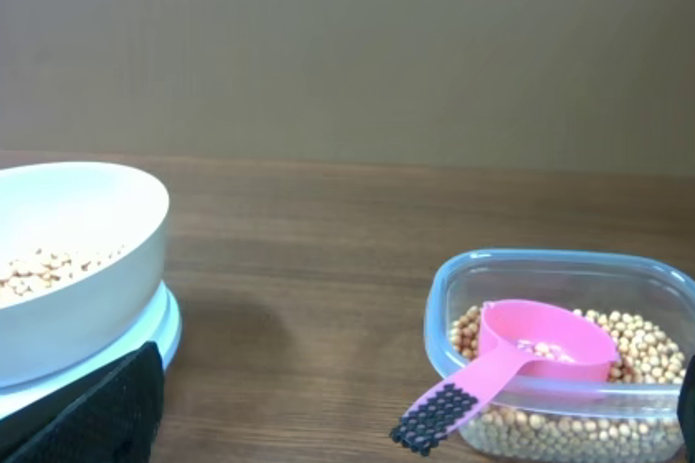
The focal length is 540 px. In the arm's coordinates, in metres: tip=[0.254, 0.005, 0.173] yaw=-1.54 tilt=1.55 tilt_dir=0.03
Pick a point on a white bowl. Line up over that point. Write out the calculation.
White bowl: at (58, 205)
Where the gripper would land: below the picture
Error right in the picture ≈ -0.250 m
Error up in the picture ≈ 0.255 m
Picture right, in the arm's axes = (cos(yaw), sin(yaw)) = (cos(-1.54), sin(-1.54)) = (0.031, -1.000)
Picture up, in the arm's axes = (-sin(yaw), cos(yaw)) = (1.000, 0.031)
Move = error right × picture right + error up × picture up = -0.250 × (0.031, -1.000) + 0.255 × (1.000, 0.031) = (0.247, 0.258) m
Goal = tip + move = (0.254, 0.005) + (0.247, 0.258) = (0.501, 0.263) m
Length of the move = √(0.247² + 0.258²) = 0.357 m
Lined up to begin with (within 0.02 m)? 0.357 ≥ 0.02, so no
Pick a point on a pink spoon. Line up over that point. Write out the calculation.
Pink spoon: at (522, 324)
Where the gripper would land: below the picture
Error right in the picture ≈ 0.064 m
Error up in the picture ≈ 0.184 m
Picture right, in the arm's axes = (cos(yaw), sin(yaw)) = (cos(-1.54), sin(-1.54)) = (0.031, -1.000)
Picture up, in the arm's axes = (-sin(yaw), cos(yaw)) = (1.000, 0.031)
Move = error right × picture right + error up × picture up = 0.064 × (0.031, -1.000) + 0.184 × (1.000, 0.031) = (0.186, -0.058) m
Goal = tip + move = (0.254, 0.005) + (0.186, -0.058) = (0.440, -0.053) m
Length of the move = √(0.186² + (-0.058)²) = 0.195 m
Lined up to begin with (within 0.02 m)? 0.195 ≥ 0.02, so no
